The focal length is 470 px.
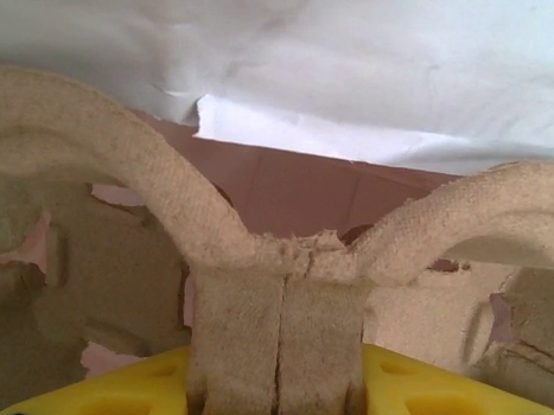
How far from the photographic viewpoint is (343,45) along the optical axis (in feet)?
0.222

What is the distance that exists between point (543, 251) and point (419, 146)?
2.9cm

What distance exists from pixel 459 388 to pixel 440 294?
5.3 cm

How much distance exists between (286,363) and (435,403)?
24 millimetres

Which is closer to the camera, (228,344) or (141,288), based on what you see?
(228,344)

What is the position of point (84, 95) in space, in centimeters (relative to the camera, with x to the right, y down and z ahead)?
(-2.6, -1.5, 6.3)

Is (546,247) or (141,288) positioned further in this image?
(141,288)

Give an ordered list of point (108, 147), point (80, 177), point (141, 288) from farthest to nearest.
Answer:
point (141, 288), point (80, 177), point (108, 147)

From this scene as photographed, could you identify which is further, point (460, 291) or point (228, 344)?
point (460, 291)

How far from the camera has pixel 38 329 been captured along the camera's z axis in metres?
0.123

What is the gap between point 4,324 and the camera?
11.5 cm

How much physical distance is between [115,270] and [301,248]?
0.063 m

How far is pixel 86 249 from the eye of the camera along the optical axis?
0.112m

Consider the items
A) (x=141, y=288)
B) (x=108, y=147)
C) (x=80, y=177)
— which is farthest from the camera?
(x=141, y=288)

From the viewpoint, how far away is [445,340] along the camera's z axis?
13.0 cm

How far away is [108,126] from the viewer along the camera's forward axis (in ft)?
0.207

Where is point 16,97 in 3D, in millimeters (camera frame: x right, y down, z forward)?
(-37, -16, 65)

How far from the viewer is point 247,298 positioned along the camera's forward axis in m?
0.067

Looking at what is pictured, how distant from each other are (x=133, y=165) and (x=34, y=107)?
0.017m

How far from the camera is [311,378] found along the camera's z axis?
67mm

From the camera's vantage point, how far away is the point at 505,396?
0.070 meters

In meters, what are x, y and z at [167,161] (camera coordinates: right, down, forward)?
(-0.015, -0.006, 0.062)

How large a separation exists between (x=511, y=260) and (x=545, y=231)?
0.012 m
